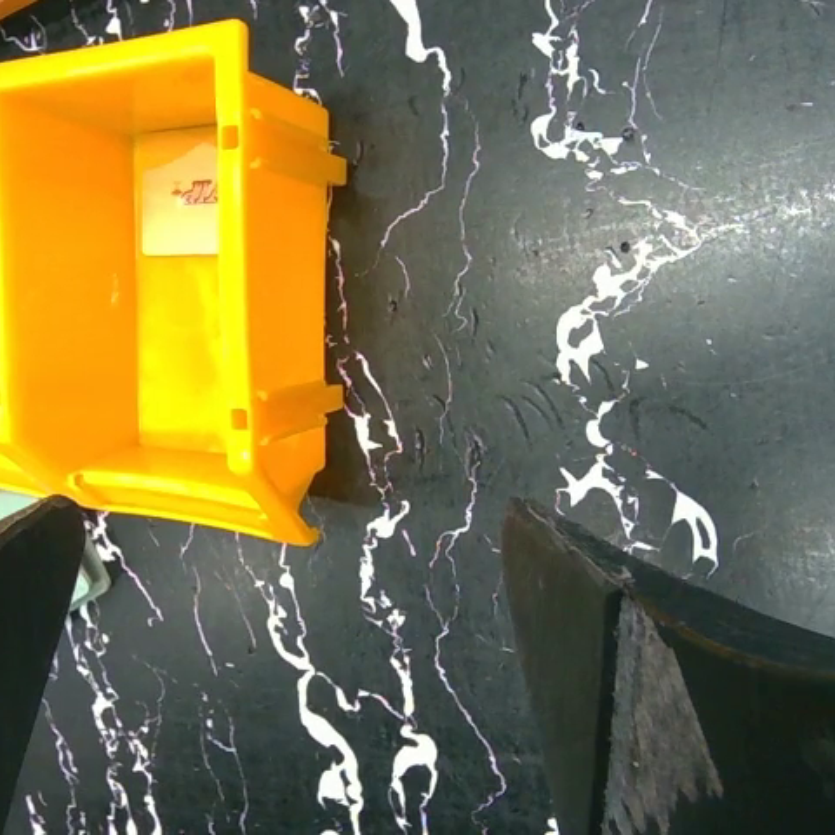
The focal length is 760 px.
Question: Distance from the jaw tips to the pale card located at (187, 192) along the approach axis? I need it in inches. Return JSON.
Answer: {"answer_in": 8.2}

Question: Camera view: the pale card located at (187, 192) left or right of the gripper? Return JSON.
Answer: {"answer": "left"}

